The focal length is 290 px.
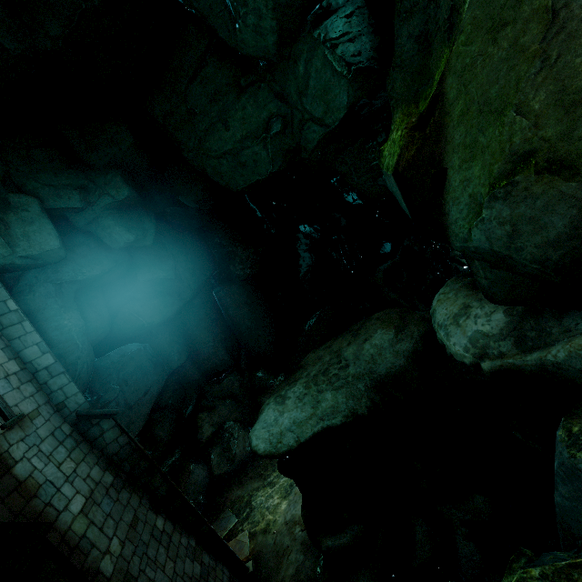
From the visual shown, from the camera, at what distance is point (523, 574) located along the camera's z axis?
2.27 metres

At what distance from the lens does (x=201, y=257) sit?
1633cm

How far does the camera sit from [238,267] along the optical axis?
1708 centimetres

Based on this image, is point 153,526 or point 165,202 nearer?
point 153,526

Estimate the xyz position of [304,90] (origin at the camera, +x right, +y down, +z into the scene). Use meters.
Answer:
(0.30, -4.61, 6.69)

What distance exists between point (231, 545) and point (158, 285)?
11.5 m

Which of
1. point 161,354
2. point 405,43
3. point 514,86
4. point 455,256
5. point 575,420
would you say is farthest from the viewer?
point 455,256

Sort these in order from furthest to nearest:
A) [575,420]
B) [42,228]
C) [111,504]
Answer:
[42,228] > [111,504] > [575,420]

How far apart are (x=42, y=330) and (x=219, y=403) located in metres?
9.75

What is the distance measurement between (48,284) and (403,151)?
34.1ft

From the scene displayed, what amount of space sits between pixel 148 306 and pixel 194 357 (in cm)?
418

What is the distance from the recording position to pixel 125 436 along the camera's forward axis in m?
8.43

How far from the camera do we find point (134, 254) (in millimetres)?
13789

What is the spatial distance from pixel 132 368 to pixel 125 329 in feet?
7.61

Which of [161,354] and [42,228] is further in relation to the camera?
[161,354]

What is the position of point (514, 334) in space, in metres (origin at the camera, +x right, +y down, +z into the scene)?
(2.60, 0.50, 3.39)

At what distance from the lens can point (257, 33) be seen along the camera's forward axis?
592 centimetres

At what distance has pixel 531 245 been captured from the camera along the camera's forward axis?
2818 mm

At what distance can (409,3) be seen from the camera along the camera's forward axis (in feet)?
14.8

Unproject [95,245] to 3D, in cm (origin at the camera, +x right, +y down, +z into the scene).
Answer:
(-731, -168, 1085)

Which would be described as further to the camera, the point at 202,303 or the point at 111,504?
the point at 202,303

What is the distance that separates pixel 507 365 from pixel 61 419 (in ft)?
31.6

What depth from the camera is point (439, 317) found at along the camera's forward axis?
4.38 metres
